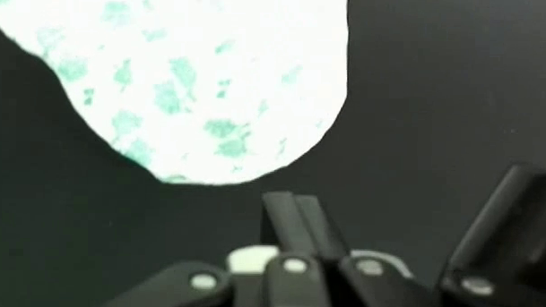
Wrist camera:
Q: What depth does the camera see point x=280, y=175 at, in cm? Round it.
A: approximately 32 cm
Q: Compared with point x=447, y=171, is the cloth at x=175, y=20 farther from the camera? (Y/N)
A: N
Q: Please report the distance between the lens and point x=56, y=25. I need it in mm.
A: approximately 212 mm
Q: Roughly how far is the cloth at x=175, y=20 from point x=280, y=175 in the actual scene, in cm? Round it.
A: approximately 12 cm
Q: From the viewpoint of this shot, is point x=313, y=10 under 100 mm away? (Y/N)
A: N
